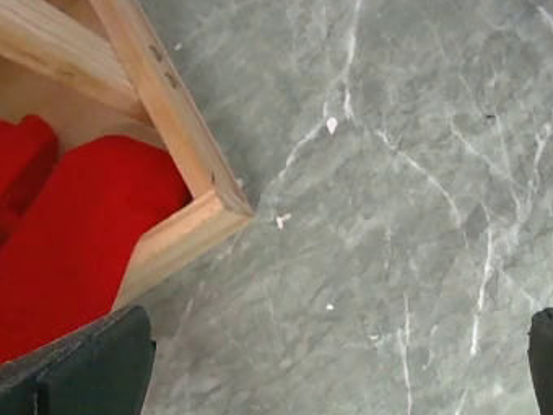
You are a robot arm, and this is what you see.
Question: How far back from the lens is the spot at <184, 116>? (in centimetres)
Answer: Approximately 43.5 centimetres.

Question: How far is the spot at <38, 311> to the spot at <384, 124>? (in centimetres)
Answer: Approximately 25.5 centimetres.

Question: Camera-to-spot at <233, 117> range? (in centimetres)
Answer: Approximately 46.6 centimetres.

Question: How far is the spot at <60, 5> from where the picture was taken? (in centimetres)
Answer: Approximately 49.0 centimetres.

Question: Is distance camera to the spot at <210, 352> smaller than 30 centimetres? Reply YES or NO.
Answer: NO.

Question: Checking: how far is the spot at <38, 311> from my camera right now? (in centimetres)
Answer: Approximately 42.8 centimetres.

